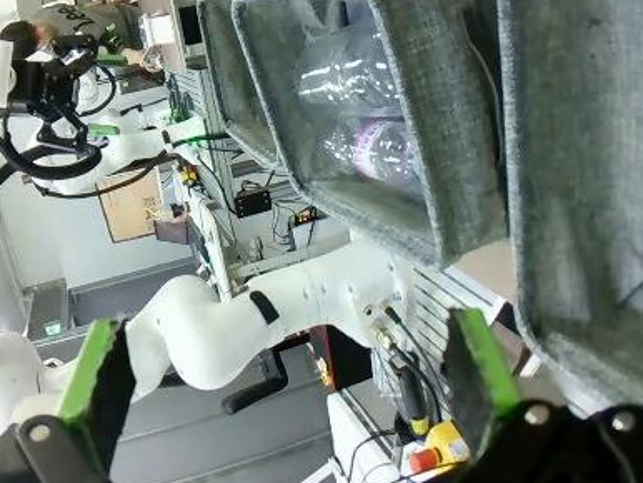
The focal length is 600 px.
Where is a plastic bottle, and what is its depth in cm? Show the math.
Location: (345, 72)
Edges: (346, 26), (350, 114)
Apparent size = √((350 − 346)² + (114 − 26)²) = 88 px
Real size ≈ 8.4 cm
Depth = focal length × real size / apparent size = 600 × 8.4 / 88 = 57.3 cm
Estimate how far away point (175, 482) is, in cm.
375.8
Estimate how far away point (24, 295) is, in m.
5.76
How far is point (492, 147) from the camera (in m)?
0.38
